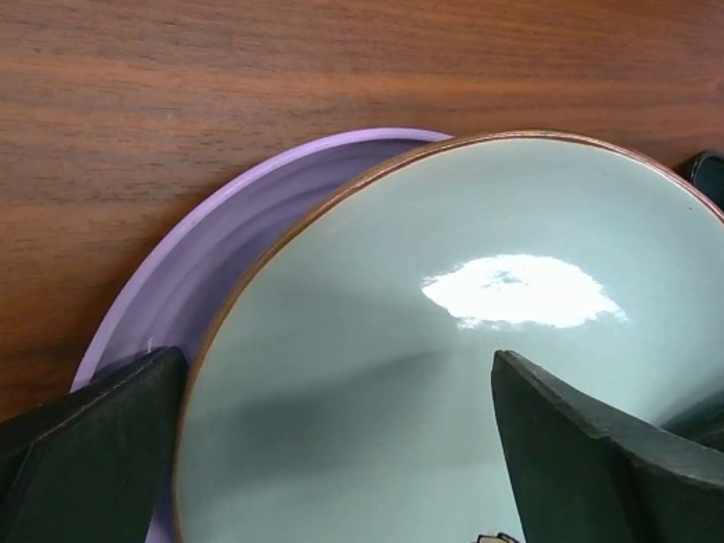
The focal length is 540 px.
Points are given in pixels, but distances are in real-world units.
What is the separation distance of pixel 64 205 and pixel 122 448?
6.7cm

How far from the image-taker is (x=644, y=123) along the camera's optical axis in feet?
0.86

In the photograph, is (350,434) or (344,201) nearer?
(344,201)

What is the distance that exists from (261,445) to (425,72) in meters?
0.14

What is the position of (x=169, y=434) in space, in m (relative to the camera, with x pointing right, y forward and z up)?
(-0.048, 0.135, -0.041)

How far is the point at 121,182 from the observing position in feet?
0.48

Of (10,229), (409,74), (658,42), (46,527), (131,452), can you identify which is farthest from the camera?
(658,42)

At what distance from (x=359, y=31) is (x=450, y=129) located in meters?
0.05

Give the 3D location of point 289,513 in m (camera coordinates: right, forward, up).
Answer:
(-0.021, 0.155, -0.070)

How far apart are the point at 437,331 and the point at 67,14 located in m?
0.13

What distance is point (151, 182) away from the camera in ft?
0.49

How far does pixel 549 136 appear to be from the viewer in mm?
140

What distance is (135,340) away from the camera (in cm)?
14.1

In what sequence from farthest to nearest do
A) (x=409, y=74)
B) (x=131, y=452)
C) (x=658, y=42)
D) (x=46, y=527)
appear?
(x=658, y=42)
(x=409, y=74)
(x=131, y=452)
(x=46, y=527)

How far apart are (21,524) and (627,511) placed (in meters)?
0.09

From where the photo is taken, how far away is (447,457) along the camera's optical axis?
6.61 inches

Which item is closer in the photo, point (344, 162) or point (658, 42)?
point (344, 162)

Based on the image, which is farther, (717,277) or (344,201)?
(717,277)

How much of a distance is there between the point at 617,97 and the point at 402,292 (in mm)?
173

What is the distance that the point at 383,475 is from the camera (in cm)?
16.2

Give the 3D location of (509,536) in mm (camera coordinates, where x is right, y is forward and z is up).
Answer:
(50, 180, -89)

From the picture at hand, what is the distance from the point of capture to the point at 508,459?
0.429 ft

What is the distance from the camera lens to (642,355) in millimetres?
169
